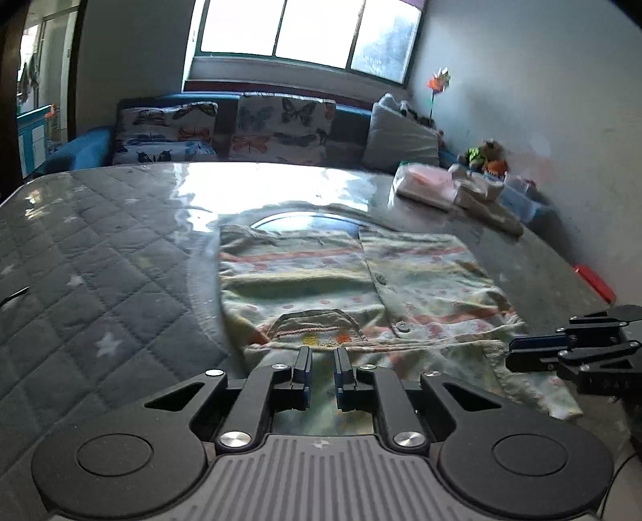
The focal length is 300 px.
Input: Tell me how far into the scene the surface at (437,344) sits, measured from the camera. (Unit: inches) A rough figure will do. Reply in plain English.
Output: The range from the camera to the surface at (437,344) is 9 in.
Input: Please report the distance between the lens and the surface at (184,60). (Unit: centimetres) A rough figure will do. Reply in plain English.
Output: The z-distance from the camera to the surface at (184,60) is 133 cm.
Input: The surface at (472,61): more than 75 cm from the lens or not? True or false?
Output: true
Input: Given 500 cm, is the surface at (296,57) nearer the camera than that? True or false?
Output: true
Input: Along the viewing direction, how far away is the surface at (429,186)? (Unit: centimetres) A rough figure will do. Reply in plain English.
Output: From the lens, the surface at (429,186) is about 54 cm away.
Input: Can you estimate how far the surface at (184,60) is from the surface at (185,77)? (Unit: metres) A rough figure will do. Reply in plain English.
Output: Between the surface at (185,77) and the surface at (184,60), the distance is 0.20 m.
